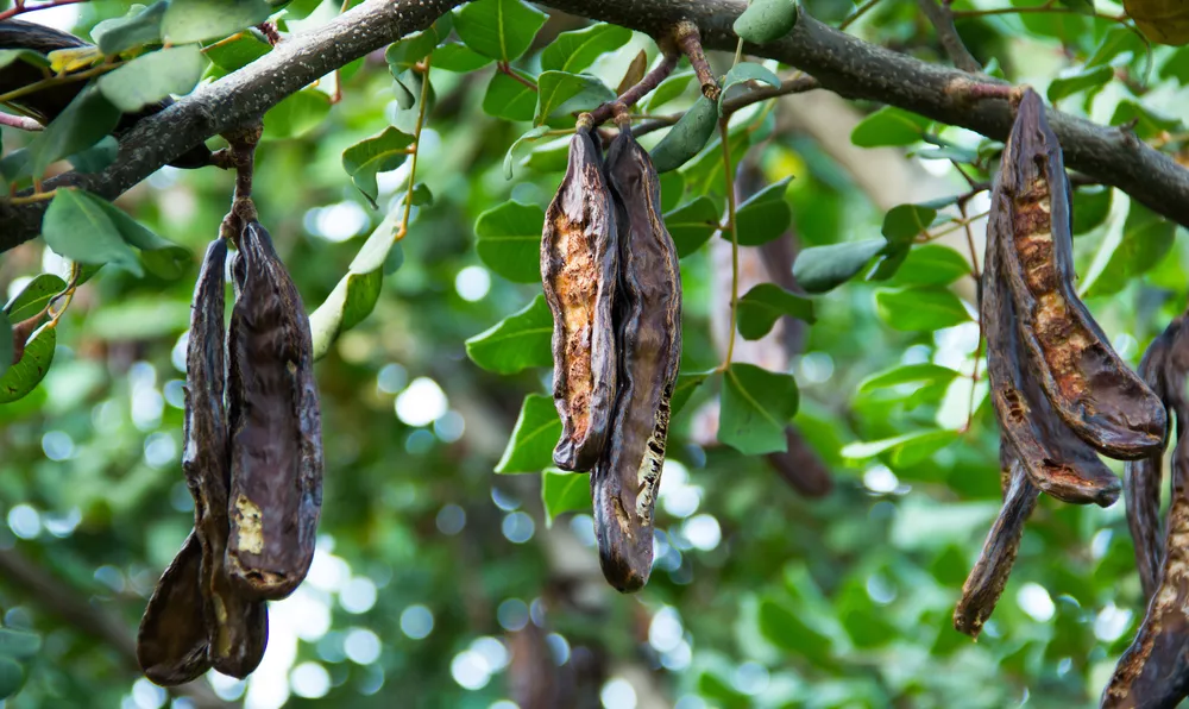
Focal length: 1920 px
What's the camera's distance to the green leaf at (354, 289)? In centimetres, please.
66.2 cm.

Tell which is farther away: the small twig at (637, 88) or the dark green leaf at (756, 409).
The dark green leaf.

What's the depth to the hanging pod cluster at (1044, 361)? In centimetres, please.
56.5 cm.

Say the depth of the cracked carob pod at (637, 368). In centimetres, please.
54.0 cm.

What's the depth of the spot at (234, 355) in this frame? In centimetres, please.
55.6 cm.

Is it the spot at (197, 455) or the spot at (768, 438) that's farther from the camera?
The spot at (768, 438).

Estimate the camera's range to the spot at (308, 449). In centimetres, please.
54.9 cm.

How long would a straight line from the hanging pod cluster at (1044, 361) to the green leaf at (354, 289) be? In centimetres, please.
23.7 cm.

